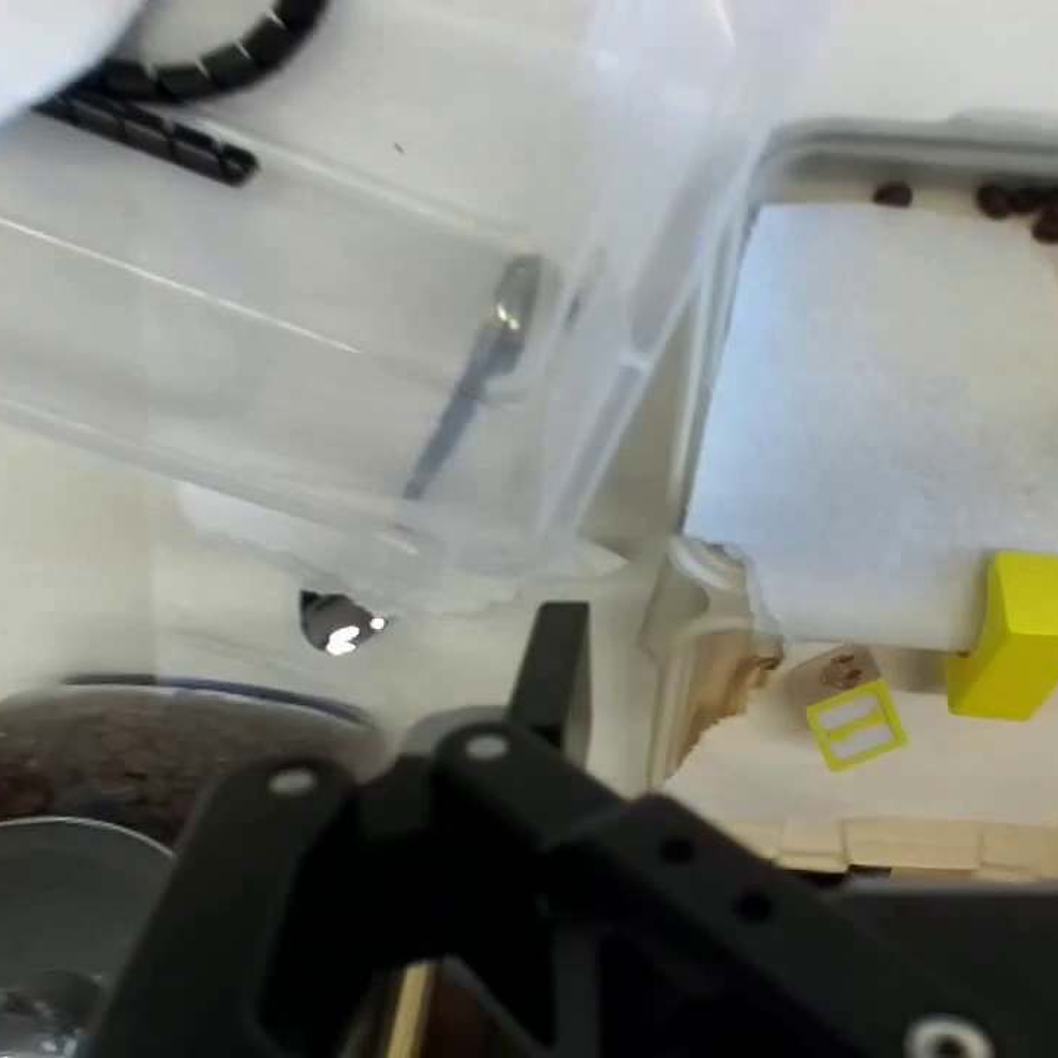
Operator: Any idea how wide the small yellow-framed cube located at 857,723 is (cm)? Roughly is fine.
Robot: About 3 cm.
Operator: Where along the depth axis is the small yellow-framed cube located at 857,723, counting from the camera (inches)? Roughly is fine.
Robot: Depth: 16 in.
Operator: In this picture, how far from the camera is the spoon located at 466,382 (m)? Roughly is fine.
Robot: It's roughly 0.34 m from the lens.
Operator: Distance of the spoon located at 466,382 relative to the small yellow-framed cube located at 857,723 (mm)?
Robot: roughly 198 mm
